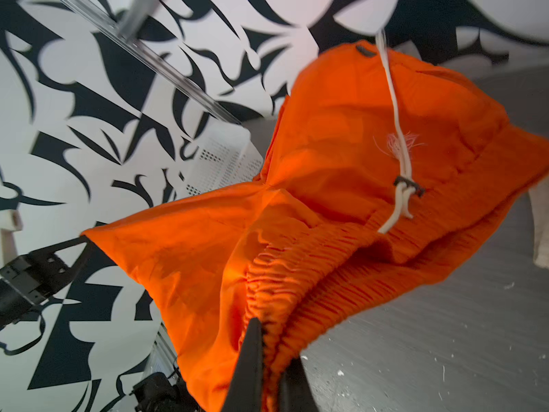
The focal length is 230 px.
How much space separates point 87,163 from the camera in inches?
25.47

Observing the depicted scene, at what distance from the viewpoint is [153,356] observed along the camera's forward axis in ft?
2.592

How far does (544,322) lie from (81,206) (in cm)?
93.2

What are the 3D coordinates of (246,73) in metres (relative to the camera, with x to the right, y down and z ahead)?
(-0.076, -0.341, 0.643)

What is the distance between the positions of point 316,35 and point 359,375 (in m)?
0.589

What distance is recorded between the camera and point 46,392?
635 mm

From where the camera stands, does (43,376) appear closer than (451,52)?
No

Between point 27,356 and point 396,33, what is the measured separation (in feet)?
3.550

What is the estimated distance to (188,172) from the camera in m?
0.797

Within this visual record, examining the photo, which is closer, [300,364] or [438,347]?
[300,364]

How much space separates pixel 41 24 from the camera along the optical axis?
0.564 metres

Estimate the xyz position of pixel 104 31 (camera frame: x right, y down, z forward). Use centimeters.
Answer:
(-45.1, -43.7, 63.6)

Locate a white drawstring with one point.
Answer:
(396, 124)

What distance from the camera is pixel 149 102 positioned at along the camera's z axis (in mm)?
734

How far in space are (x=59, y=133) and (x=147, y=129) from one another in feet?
0.676

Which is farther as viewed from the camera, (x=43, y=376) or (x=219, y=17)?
(x=43, y=376)

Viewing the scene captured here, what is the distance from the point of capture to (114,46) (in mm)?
659

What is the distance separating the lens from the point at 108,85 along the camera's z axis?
25.95 inches
